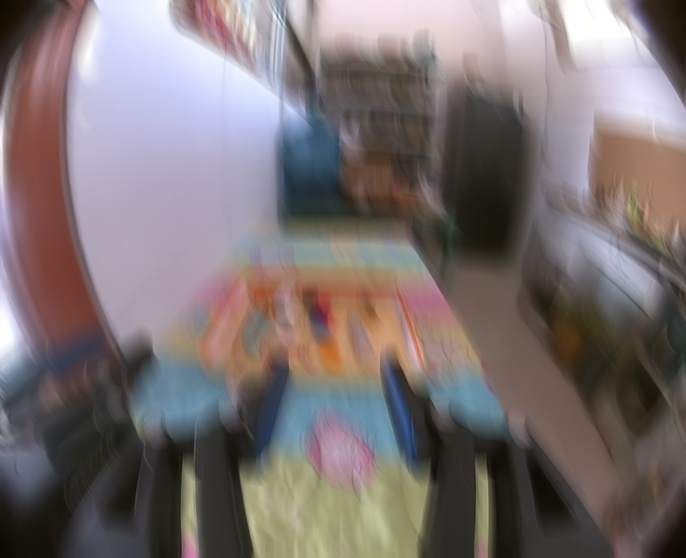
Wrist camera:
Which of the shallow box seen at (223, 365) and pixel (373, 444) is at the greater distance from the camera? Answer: The shallow box seen at (223, 365) is further away.
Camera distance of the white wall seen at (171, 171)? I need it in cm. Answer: That's 35.5 centimeters.
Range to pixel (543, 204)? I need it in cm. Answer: Estimated at 159.8 centimeters.
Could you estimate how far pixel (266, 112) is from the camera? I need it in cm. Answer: That's 77.1 centimeters.
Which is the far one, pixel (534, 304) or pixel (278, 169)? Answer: The more distant is pixel (534, 304).
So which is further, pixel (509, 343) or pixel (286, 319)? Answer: It would be pixel (509, 343).
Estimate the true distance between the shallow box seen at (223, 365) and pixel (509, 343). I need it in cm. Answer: It's about 135.0 centimeters.
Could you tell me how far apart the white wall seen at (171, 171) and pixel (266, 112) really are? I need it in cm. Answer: Somewhere around 61.0 centimeters.
